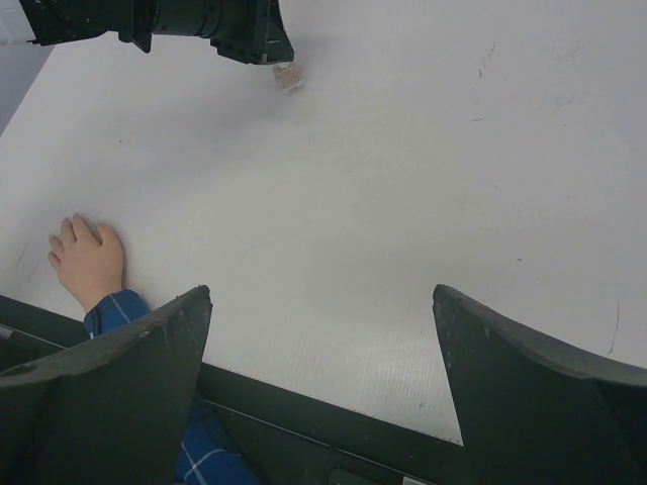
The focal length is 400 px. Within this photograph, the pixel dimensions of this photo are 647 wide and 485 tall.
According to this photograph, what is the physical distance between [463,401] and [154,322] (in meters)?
0.090

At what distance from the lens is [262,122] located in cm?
54.4

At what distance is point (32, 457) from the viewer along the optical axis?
6.3 cm

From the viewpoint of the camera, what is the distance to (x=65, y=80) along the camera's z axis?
719mm

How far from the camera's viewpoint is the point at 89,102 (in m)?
0.674

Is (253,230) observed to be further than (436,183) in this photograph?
Yes

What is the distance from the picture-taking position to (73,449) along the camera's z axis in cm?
7.0

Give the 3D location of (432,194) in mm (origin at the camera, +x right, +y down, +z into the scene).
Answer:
(119, -59, 437)

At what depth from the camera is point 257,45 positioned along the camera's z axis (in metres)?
0.418

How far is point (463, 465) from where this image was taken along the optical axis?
0.338 metres

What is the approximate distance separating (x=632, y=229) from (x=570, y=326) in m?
0.112

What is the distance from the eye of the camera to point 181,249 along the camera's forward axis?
50.5 centimetres

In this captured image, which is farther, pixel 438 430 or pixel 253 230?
pixel 253 230

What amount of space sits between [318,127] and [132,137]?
0.306 metres

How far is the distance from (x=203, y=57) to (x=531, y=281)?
579mm

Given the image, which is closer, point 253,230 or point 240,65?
point 253,230

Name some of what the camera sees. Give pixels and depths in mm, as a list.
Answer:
- black strip [334, 429]: 378 mm
- bottle [289, 76]: 538 mm

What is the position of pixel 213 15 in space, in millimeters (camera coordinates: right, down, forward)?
(-105, -220, 371)
